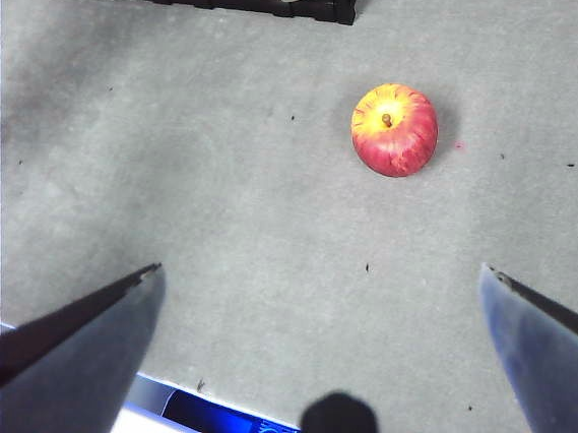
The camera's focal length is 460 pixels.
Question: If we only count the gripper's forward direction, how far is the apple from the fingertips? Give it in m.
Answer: Estimated 0.230 metres.

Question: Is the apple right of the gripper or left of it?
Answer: I'd say right.

